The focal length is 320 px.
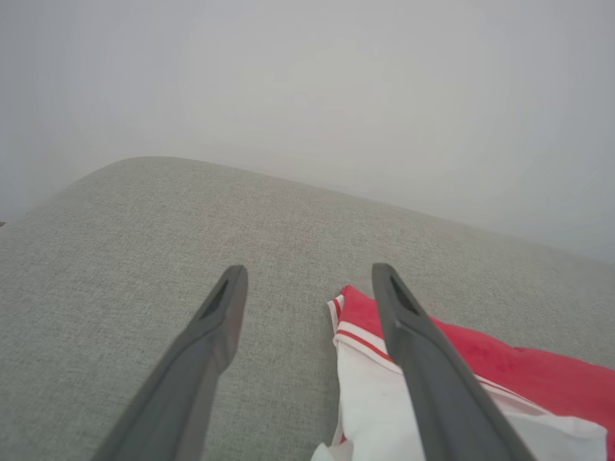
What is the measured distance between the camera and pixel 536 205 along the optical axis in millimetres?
602

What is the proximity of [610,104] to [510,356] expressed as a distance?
1.747ft

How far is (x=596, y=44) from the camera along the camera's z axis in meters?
0.432

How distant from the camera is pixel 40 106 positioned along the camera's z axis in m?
0.592

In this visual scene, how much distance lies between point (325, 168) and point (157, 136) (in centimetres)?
32.9

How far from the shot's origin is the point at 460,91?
1.641ft

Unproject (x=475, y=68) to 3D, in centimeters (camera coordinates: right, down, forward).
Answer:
(26.2, -25.3, 47.6)

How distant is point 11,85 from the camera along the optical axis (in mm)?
573

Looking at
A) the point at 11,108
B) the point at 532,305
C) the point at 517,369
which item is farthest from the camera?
the point at 11,108

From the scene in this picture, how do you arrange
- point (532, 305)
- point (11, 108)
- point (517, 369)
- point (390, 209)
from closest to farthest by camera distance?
point (517, 369), point (532, 305), point (390, 209), point (11, 108)

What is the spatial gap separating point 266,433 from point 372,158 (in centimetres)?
49.9

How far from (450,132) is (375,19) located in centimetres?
22.4

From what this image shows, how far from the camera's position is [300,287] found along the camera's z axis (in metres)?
0.256

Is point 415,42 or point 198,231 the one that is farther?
point 415,42

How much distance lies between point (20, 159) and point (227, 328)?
2.704 feet

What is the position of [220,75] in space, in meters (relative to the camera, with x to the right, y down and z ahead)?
(-0.147, -0.262, 0.527)

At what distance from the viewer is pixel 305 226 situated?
12.99 inches

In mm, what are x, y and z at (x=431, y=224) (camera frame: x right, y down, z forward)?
(151, -7, 383)

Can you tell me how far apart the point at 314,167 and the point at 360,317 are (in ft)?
1.422

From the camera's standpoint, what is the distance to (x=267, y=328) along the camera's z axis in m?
0.220

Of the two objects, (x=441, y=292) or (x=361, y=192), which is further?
(x=361, y=192)

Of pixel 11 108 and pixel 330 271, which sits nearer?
pixel 330 271

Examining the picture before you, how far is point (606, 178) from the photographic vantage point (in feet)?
1.828
